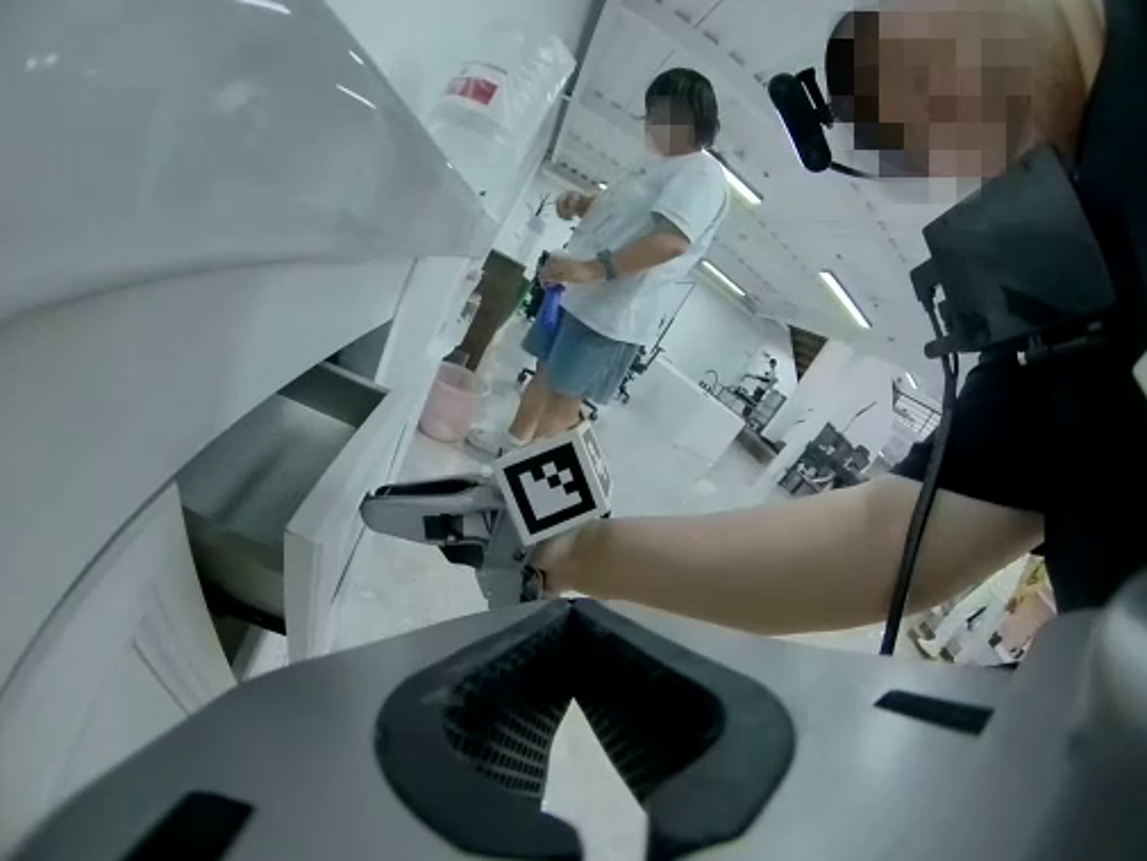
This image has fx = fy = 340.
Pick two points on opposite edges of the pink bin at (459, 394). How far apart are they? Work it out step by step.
True span ≈ 31.2 cm
Edges: (436, 436), (468, 371)
Span in the image = √((468 − 436)² + (436 − 371)²) = 72 px
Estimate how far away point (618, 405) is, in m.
3.932
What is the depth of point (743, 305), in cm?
561.1
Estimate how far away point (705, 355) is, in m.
5.613
